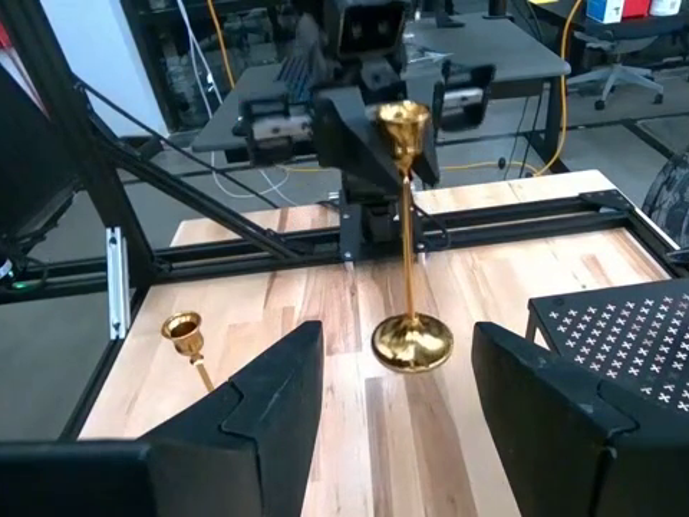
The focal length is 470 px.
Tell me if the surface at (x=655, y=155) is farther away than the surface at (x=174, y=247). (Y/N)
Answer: Y
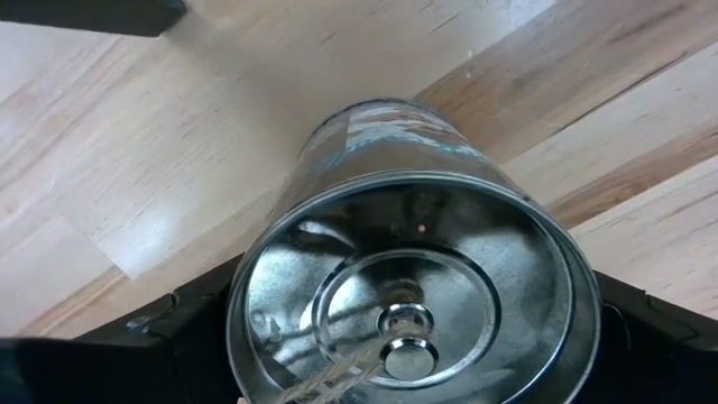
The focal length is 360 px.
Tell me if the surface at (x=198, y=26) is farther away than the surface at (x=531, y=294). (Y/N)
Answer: Y
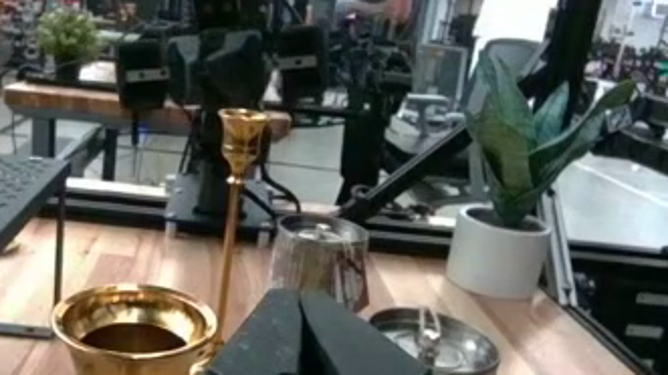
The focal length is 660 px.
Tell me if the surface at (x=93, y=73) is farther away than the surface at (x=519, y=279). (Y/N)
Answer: Y
